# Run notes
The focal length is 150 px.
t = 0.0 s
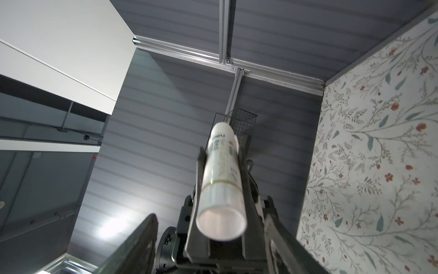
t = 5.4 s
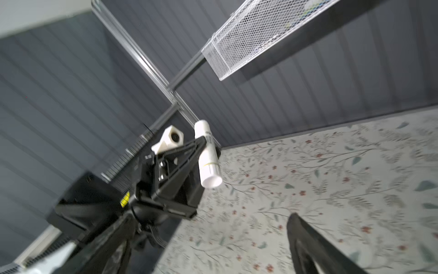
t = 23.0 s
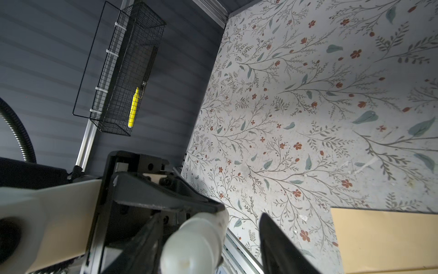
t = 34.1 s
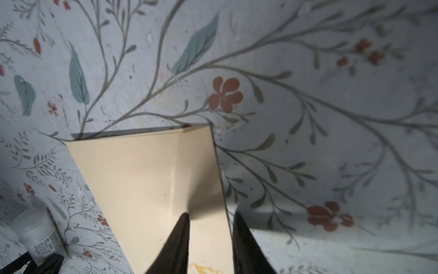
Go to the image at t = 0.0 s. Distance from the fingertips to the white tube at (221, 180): 27 millimeters.
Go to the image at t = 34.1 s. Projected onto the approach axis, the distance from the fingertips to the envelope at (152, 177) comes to 19 millimeters.
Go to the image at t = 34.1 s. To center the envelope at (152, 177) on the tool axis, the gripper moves 39 millimeters to the left and 16 millimeters up.
